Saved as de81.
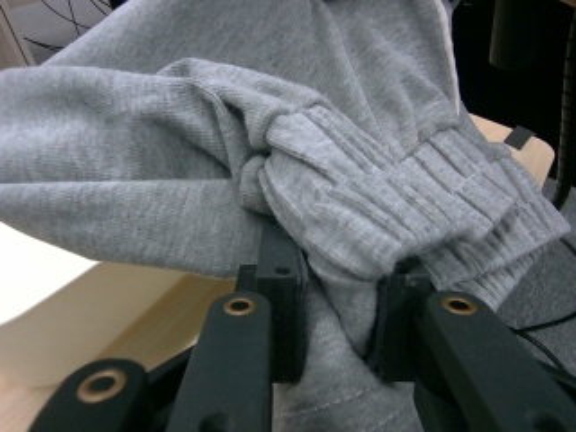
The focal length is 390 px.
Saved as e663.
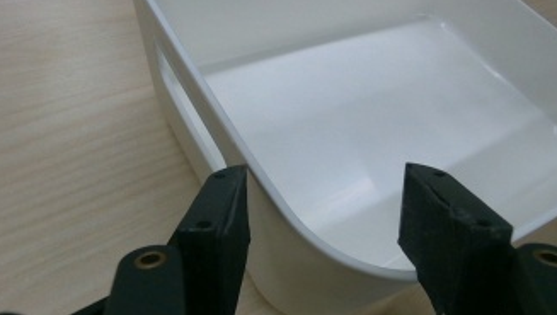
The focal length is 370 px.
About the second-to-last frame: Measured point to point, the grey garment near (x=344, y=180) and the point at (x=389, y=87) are 3.4 inches apart.
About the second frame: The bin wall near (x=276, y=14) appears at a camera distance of 10.0 inches.
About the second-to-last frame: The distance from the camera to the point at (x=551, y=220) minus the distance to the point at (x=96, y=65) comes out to -0.9 inches.
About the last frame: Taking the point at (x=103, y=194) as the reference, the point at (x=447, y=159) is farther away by 1.8 inches.
